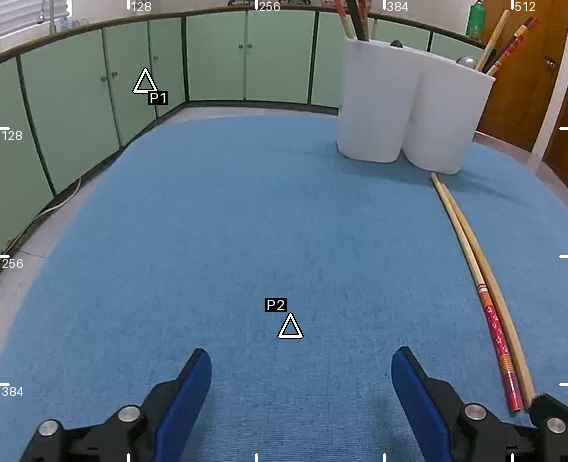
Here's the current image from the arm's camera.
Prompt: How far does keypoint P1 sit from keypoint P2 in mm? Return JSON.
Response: {"estimate_mm": 1882}

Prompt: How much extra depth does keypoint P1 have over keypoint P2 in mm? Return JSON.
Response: {"estimate_mm": 1381}

